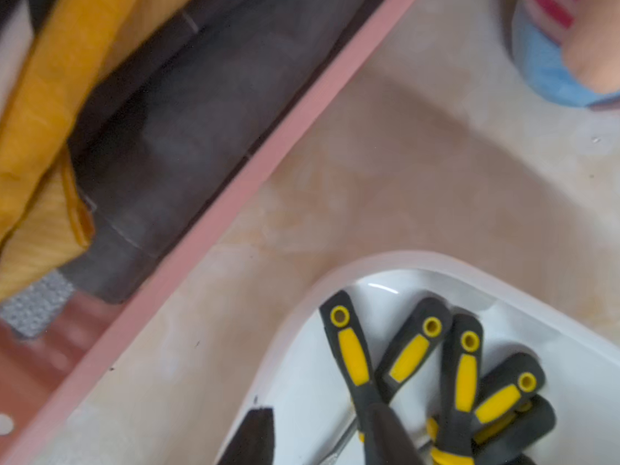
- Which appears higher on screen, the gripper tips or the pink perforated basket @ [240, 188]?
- In the photo, the pink perforated basket @ [240, 188] appears higher than the gripper tips.
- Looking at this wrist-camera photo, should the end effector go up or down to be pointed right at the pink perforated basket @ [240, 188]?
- Head up to aim at the pink perforated basket @ [240, 188].
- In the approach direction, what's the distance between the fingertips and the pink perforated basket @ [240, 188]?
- 26 millimetres in the pointing direction.
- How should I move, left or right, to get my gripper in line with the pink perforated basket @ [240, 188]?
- Going by the photo, left.
